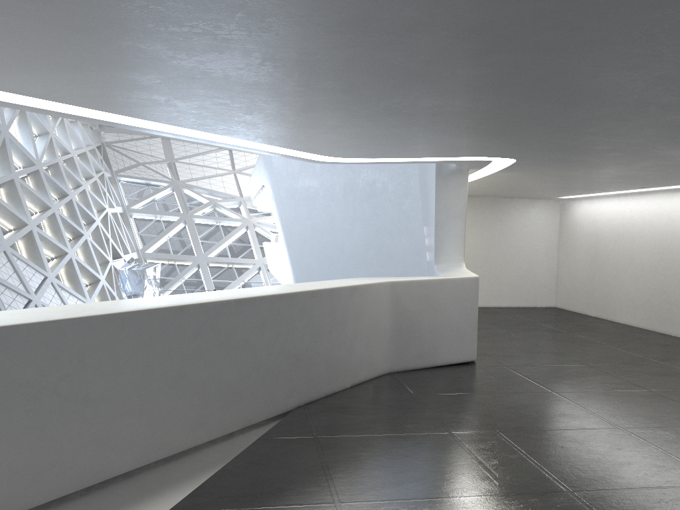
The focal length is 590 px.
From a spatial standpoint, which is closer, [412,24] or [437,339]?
[412,24]

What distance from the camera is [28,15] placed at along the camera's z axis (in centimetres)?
365

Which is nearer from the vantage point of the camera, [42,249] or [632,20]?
[632,20]

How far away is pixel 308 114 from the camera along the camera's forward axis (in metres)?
6.46

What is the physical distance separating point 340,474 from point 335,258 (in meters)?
13.6

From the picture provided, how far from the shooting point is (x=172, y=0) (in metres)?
3.43

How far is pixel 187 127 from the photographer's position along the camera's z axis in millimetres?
7185

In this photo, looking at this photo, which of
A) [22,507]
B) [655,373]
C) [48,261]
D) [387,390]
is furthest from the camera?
[48,261]

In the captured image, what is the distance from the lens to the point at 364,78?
16.7 ft

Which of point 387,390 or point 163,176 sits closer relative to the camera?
point 387,390

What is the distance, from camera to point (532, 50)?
4396mm

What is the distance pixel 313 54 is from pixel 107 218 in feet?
135

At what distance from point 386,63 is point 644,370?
9.41 m

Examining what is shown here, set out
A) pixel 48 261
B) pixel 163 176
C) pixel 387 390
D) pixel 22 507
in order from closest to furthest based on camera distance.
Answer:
1. pixel 22 507
2. pixel 387 390
3. pixel 48 261
4. pixel 163 176

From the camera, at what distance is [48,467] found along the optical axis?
17.7 feet

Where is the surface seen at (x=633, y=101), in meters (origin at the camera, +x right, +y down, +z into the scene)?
(2.94, -1.54, 5.90)

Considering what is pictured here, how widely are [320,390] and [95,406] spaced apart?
3.81 metres

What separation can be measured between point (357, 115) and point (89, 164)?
4234cm

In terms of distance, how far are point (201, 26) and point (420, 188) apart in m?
12.7

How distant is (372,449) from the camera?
687 cm

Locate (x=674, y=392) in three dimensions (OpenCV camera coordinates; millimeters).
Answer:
(5565, 2282, 9802)

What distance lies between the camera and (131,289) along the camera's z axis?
38.2 metres

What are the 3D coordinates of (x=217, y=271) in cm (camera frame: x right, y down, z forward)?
(-1024, 136, 4924)
